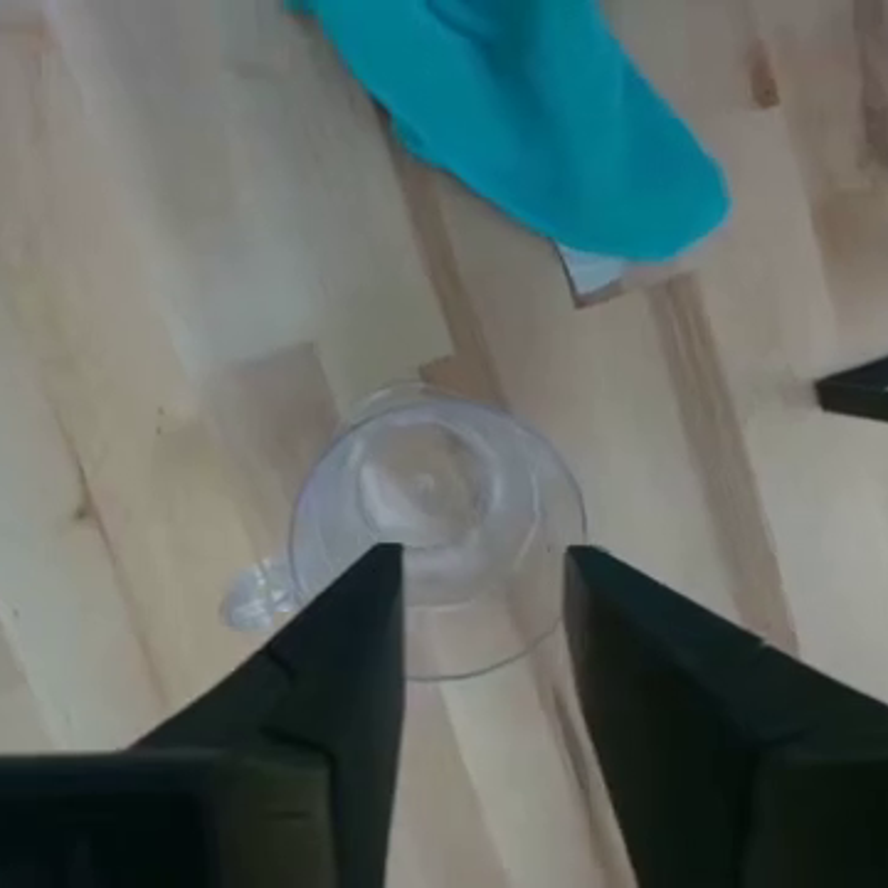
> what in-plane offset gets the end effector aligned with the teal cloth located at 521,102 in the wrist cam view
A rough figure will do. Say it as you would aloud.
sixteen millimetres right; sixty-six millimetres up
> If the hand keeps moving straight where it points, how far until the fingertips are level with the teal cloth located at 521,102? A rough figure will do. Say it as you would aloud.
one hundred fifty-four millimetres
